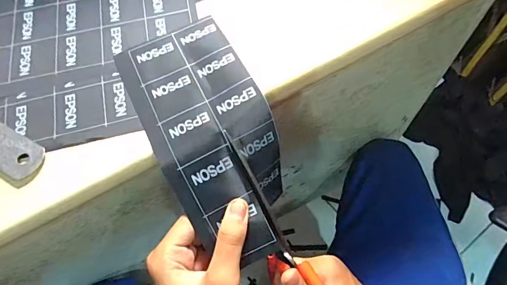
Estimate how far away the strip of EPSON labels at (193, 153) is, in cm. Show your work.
Edge pixels: (169, 33), (266, 255)
True size ≈ 19.8 cm
Size in pixels = √((266 - 169)² + (255 - 33)²) = 242 px
Focal length ≈ 370 px
Distance = focal length · true size / size in pixels = 370 · 19.8 / 242 = 30.3 cm
